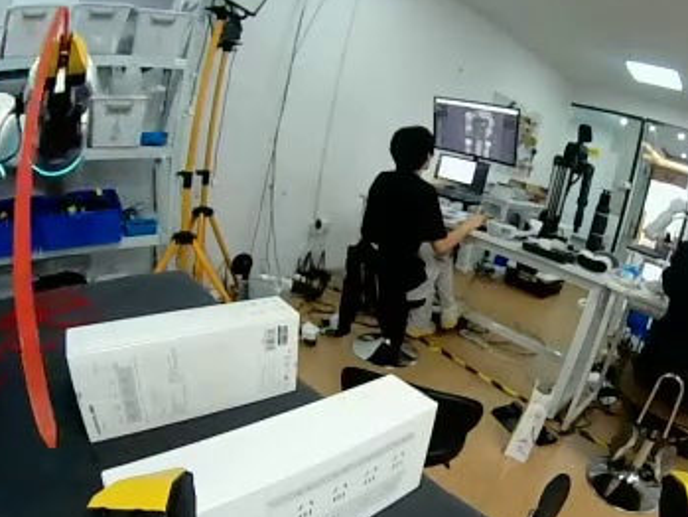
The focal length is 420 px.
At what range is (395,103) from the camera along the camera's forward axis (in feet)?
10.74

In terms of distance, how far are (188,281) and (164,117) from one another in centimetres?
166.0

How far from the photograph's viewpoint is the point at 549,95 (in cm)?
471.1

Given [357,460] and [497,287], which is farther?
[497,287]

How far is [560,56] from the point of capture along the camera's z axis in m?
3.97

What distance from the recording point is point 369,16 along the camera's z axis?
2.82 metres

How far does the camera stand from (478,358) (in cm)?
226.6

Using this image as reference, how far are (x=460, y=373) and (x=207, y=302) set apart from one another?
1.68 meters

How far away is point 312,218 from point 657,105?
4.82 metres

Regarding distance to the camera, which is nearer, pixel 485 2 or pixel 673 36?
pixel 673 36

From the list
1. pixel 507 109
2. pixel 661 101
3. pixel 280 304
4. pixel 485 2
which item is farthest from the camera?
pixel 661 101

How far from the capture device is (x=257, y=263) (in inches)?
115.57

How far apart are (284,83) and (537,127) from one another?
3565 mm

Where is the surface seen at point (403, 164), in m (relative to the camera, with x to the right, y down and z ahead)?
(0.279, -0.462, 1.998)

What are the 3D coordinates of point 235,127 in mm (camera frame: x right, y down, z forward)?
(-715, -834, 2515)

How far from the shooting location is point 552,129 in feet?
16.54

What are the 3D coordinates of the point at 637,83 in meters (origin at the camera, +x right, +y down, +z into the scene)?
(3.374, -2.255, 3.777)

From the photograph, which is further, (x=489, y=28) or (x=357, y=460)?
(x=489, y=28)

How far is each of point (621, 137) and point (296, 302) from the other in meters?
4.97

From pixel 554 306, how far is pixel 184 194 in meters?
3.13

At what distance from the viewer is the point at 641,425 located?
3.714 feet

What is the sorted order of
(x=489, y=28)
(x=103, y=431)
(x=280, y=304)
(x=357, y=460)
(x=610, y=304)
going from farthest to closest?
(x=489, y=28), (x=610, y=304), (x=280, y=304), (x=103, y=431), (x=357, y=460)

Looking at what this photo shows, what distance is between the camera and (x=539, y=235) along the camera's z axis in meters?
1.94
